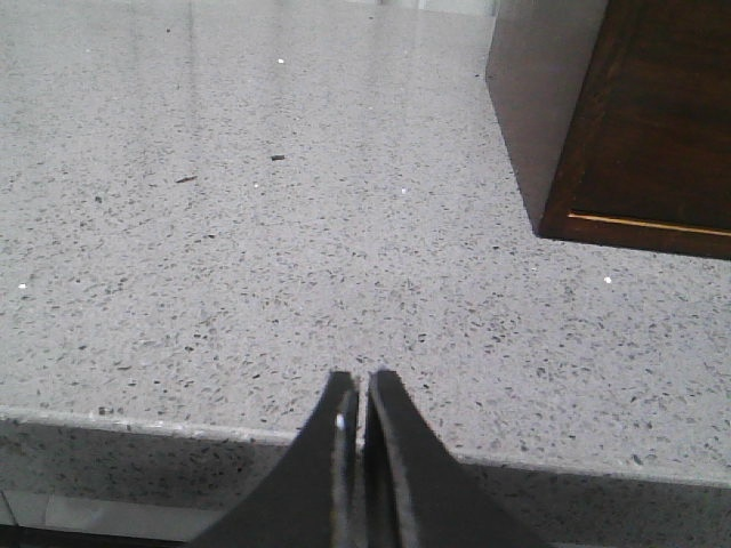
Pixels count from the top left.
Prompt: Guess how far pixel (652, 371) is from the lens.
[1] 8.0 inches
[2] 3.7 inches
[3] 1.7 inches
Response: 1

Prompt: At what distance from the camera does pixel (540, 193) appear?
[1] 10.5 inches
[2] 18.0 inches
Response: 1

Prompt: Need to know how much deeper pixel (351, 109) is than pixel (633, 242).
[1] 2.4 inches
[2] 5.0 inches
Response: 2

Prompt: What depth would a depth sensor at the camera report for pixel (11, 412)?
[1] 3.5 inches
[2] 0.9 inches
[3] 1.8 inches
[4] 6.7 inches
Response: 4

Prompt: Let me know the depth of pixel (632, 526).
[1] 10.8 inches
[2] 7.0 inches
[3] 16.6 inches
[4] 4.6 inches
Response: 2

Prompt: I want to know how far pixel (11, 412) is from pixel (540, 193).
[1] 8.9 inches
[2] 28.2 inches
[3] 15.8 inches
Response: 1

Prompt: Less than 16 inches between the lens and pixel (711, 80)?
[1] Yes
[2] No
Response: 1

